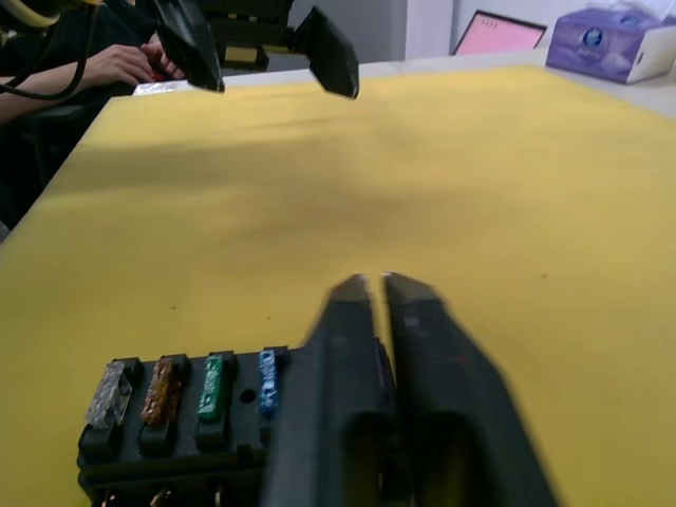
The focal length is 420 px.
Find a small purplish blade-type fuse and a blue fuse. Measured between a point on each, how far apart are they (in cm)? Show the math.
Small purplish blade-type fuse: pixel (107, 411), depth: about 10.9 cm
Blue fuse: pixel (268, 396), depth: about 10.6 cm
Offset across the image: about 4.4 cm
Depth offset = 10.9 - 10.6 = 0.3 cm
Total distance = sqrt(offset across the image^2 + depth offset^2) = sqrt(4.4^2 + 0.3^2) = 4.4 cm
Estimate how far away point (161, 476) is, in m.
0.106
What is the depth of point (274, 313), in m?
0.180
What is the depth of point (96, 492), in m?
0.107
